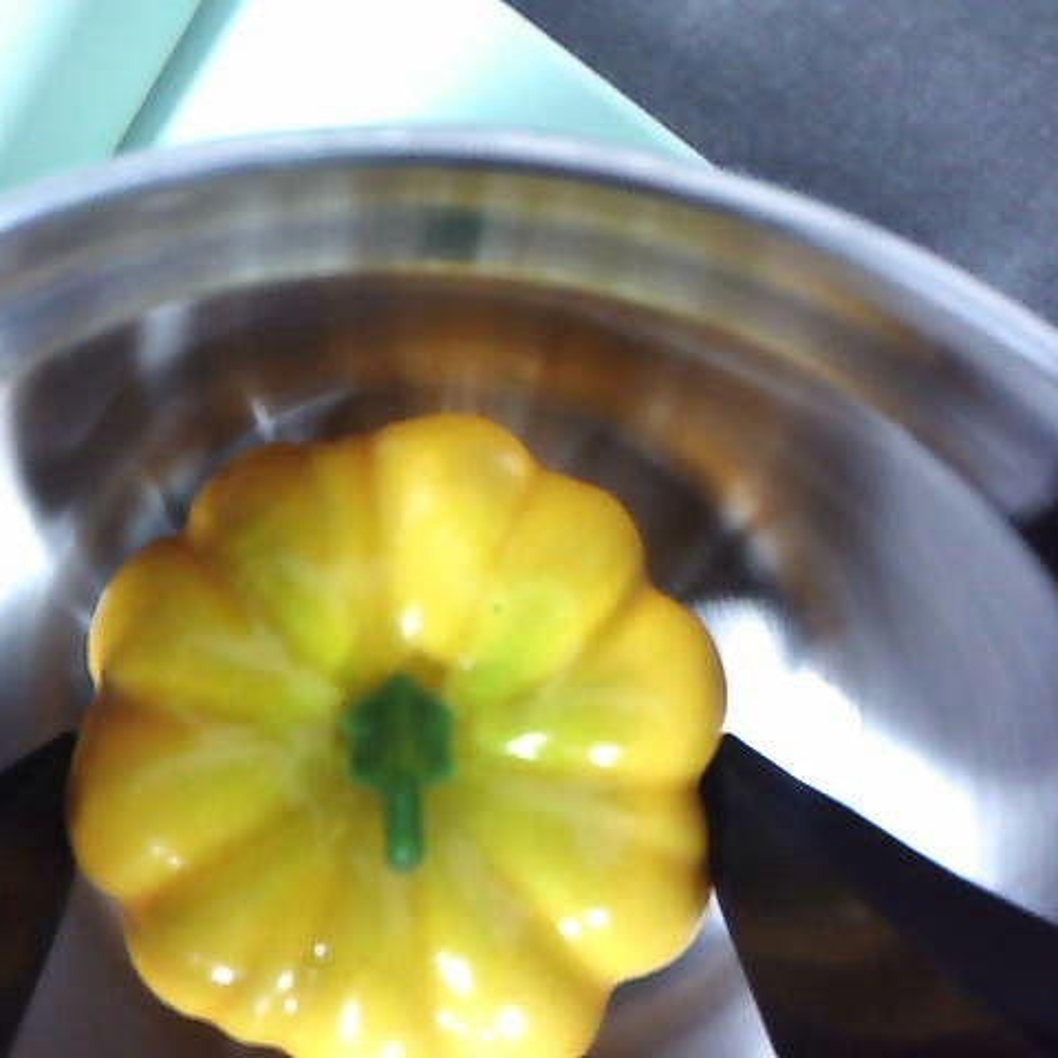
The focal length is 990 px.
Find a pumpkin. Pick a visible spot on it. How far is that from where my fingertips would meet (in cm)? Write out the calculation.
Where the fingertips would meet: at (395, 764), depth ≈ 12.3 cm
Pumpkin: at (404, 728), depth ≈ 10.4 cm
Forward = object depth - fingertip depth = 10.4 - 12.3 = -1.9 cm
Right of the fingertips ≈ 0.1 cm
Down from the fingertips ≈ -0.8 cm
Straight-line distance = √(forward² + right² + down²) = √((-1.9)² + 0.1² + (-0.8)²) = 2.1 cm
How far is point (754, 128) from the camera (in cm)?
19.1
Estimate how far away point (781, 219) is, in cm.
10.1
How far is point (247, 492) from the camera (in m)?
0.117
